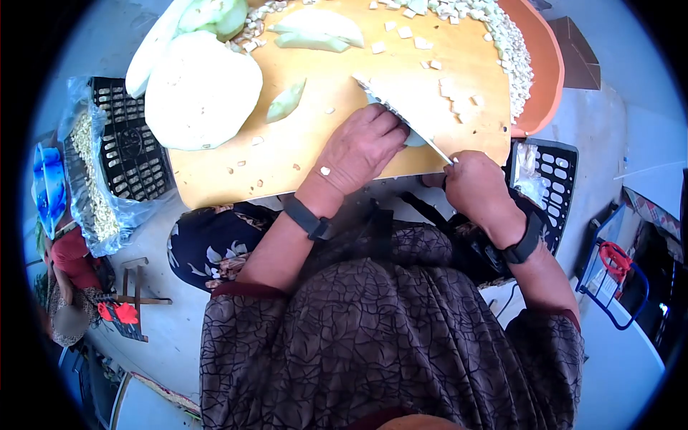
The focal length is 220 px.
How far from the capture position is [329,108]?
273mm

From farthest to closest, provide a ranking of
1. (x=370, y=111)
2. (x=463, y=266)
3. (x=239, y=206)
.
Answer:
(x=463, y=266), (x=239, y=206), (x=370, y=111)

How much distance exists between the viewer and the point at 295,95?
24.1cm

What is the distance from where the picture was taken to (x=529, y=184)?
1.946 ft

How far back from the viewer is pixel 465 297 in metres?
0.23

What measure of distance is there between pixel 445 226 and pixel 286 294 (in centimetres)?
30.1

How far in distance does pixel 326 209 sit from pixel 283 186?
8.8 centimetres

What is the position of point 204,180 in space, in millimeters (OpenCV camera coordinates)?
(-243, -60, 272)

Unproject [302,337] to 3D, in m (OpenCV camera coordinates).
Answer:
(-0.056, 0.109, 0.178)

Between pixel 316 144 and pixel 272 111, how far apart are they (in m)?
0.08

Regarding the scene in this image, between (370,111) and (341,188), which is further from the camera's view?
(341,188)

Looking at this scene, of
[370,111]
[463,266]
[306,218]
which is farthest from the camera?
[463,266]

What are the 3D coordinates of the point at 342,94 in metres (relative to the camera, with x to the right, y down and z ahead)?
(-0.027, -0.171, 0.267)

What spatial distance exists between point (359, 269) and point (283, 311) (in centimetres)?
10.3

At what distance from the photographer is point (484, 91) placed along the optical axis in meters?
0.29

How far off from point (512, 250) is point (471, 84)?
10.63 inches

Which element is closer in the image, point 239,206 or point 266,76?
point 266,76

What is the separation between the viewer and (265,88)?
249 millimetres

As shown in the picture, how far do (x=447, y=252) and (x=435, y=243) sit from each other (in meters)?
0.03

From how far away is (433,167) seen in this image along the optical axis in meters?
0.34

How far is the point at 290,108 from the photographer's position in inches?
9.89

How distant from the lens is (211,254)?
22.9 centimetres
